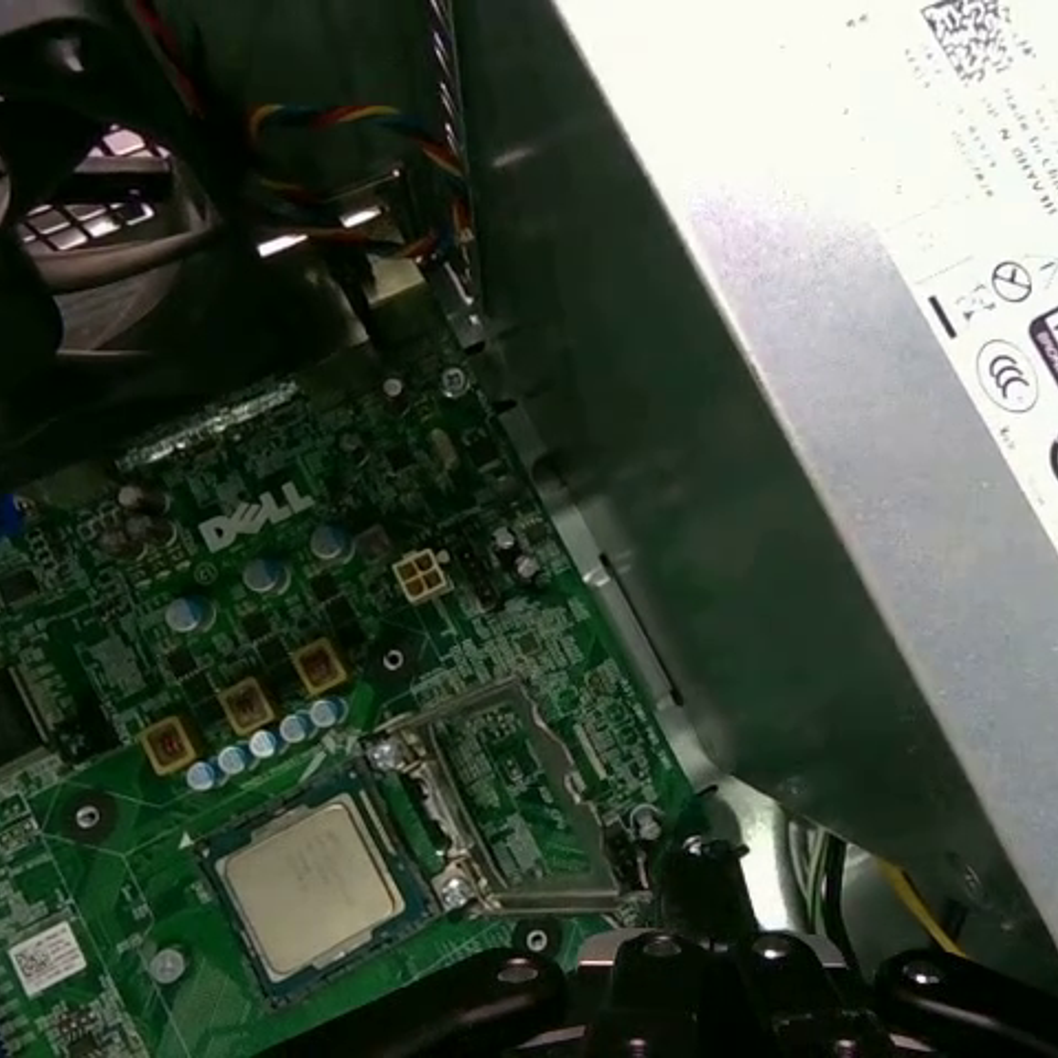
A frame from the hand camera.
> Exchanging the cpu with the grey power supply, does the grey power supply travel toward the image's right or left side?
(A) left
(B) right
A
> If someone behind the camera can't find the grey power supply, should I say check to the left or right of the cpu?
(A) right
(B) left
A
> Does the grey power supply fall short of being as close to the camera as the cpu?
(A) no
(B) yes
A
